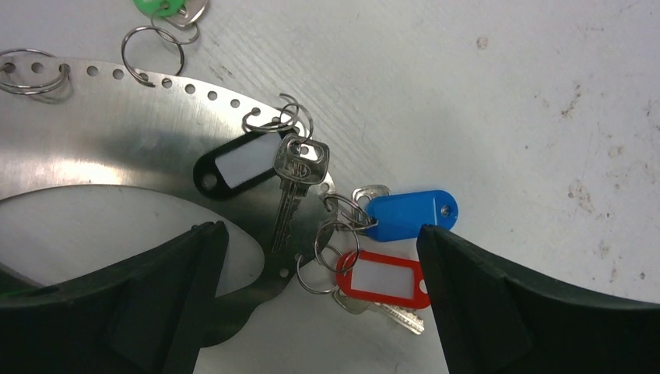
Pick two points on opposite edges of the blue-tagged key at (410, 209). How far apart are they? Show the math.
Real span ≈ 2.1 cm
Endpoints: (409, 193), (413, 237)
Apparent span = √((413 - 409)² + (237 - 193)²) = 44 px
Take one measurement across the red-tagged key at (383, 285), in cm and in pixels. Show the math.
Real span ≈ 2.1 cm
Endpoints: (380, 302), (389, 256)
Apparent span = √((389 - 380)² + (302 - 256)²) = 47 px
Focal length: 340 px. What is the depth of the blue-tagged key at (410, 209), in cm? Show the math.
Depth = focal length × real span / apparent span = 340 × 2.1 / 44 = 16.2 cm
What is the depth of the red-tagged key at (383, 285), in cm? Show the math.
Depth = focal length × real span / apparent span = 340 × 2.1 / 47 = 15.2 cm
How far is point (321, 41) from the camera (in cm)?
15.2
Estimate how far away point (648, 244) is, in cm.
19.6
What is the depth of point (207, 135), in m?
0.146
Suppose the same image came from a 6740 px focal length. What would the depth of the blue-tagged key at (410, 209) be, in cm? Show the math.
Depth = focal length × real span / apparent span = 6740 × 2.1 / 44 = 321.7 cm
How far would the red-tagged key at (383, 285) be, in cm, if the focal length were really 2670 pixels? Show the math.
Depth = focal length × real span / apparent span = 2670 × 2.1 / 47 = 119.3 cm
